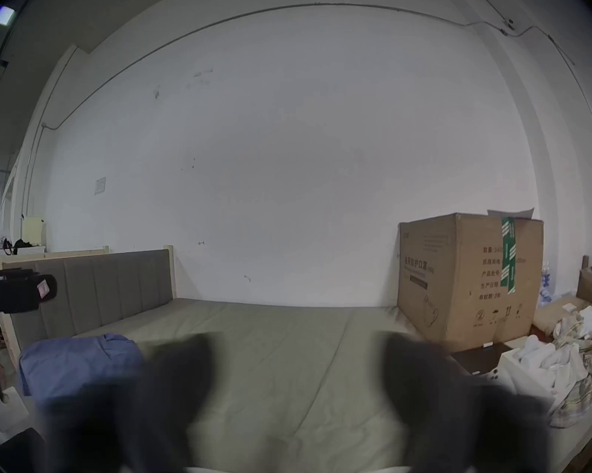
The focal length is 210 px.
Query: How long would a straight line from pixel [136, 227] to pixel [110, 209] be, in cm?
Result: 47.5 cm
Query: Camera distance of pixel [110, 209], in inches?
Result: 58.9 in
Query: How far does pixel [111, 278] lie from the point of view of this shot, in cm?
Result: 81.2 cm
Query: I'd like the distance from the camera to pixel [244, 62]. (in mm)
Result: 1336 mm
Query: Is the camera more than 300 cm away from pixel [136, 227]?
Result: no
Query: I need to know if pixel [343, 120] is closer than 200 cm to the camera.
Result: yes
